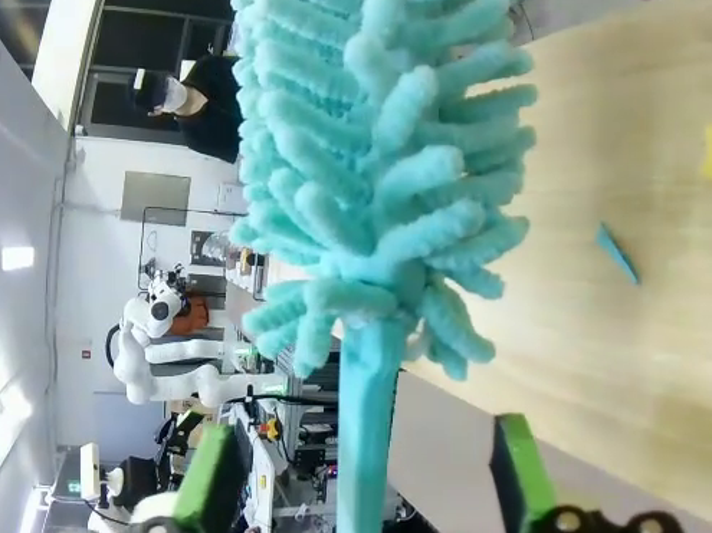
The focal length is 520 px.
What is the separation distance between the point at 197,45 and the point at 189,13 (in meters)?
0.463

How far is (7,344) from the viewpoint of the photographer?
3.798 metres

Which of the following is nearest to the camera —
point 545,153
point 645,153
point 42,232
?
point 645,153

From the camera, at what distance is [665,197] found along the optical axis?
0.171 metres

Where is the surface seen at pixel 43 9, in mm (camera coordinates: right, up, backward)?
(-3552, 3004, -4677)

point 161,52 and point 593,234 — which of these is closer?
point 593,234

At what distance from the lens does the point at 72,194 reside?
5.696 meters

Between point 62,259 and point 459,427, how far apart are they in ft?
20.224

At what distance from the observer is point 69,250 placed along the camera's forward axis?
5.723m

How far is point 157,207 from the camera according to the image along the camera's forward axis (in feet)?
20.120

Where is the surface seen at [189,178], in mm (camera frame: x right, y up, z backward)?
(-2101, 1122, -6274)

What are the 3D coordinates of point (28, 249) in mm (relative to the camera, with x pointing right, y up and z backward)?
(-3207, 204, -4382)

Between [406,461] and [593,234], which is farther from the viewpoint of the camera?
[406,461]

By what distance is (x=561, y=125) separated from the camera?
0.226 meters

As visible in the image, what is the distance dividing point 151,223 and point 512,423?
21.492 ft

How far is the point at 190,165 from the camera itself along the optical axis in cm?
628.0

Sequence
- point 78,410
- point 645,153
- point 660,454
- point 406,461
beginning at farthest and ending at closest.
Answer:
point 78,410
point 406,461
point 645,153
point 660,454

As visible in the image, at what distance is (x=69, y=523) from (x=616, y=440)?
5.670 m

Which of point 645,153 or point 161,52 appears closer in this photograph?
point 645,153

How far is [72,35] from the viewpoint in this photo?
5.052 meters

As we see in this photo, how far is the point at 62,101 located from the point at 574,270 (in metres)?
6.371

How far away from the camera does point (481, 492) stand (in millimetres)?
768

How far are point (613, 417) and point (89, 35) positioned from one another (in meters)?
6.661
